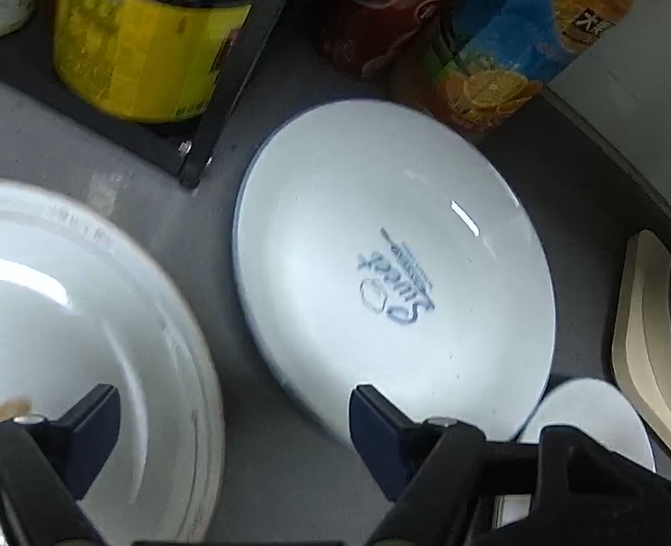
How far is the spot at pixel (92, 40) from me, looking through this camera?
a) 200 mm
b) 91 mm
a) 200 mm
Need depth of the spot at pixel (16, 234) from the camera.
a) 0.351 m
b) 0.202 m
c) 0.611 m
b) 0.202 m
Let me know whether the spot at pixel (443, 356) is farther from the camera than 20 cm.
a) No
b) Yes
b) Yes
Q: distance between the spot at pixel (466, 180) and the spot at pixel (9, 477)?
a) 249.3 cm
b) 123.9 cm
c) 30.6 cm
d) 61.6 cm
c) 30.6 cm
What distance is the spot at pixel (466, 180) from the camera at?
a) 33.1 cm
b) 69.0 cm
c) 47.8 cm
a) 33.1 cm
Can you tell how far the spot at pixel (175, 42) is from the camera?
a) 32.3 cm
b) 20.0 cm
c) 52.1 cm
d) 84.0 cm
b) 20.0 cm
